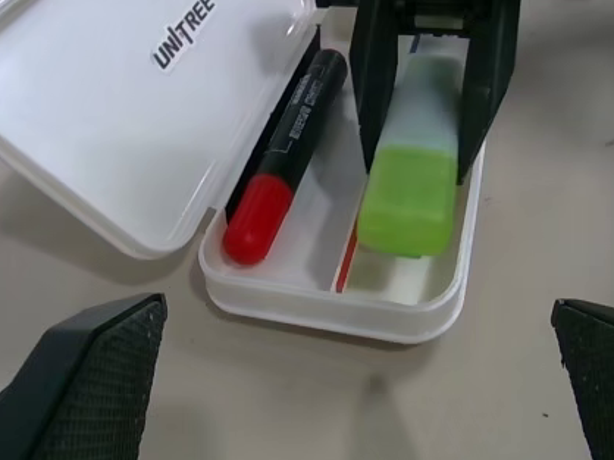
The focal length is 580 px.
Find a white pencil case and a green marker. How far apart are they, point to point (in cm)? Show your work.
White pencil case: at (118, 85), depth ≈ 19.0 cm
Green marker: at (414, 174), depth ≈ 17.4 cm
Gap in the image plane ≈ 10.1 cm
Depth gap = 19.0 − 17.4 = 1.6 cm
Total distance = √(gap in the image plane² + depth gap²) = √(10.1² + 1.6²) = 10.2 cm
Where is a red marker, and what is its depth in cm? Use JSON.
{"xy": [282, 168], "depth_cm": 20.5}
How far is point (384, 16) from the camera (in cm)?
19.5
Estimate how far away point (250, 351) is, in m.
0.183
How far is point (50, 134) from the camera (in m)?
0.170
